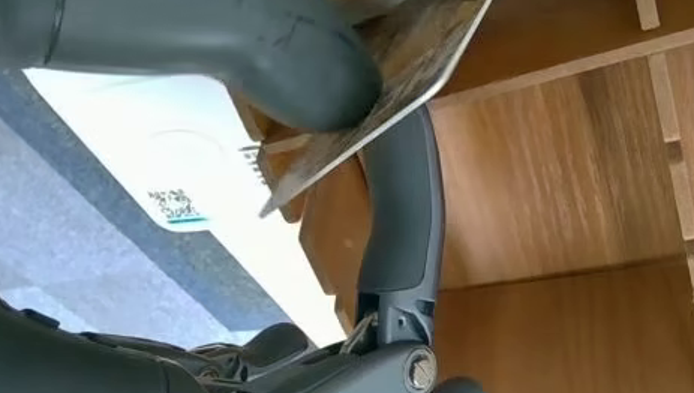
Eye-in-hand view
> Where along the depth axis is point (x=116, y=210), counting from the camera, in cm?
158.5 centimeters
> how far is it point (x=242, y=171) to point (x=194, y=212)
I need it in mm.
39 millimeters
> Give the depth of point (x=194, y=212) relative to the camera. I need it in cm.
28.8 centimeters
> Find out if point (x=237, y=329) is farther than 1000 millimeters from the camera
Yes
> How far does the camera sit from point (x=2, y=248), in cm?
178.4 centimeters
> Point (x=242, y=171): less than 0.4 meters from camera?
Yes
